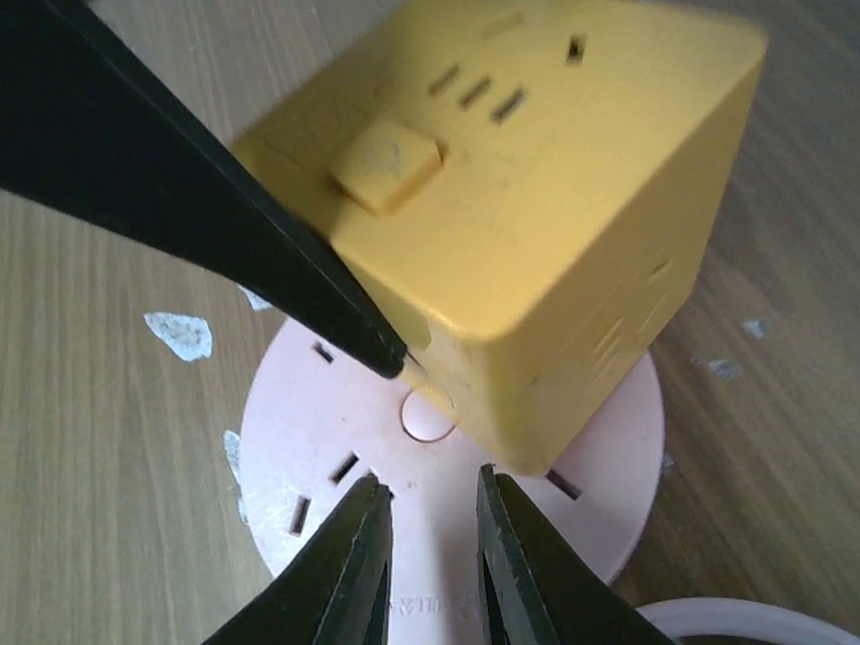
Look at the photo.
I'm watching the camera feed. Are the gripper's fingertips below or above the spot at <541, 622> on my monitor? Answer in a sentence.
In the 2D image, the gripper's fingertips are above the spot at <541, 622>.
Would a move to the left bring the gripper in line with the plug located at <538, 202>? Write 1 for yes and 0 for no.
0
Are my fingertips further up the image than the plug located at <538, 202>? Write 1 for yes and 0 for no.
0.
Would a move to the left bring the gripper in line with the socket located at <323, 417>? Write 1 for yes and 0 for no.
1
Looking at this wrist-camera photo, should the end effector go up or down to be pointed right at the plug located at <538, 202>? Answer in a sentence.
I'd say up.
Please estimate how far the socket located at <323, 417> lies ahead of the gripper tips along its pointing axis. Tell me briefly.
3.3 cm along the approach axis.
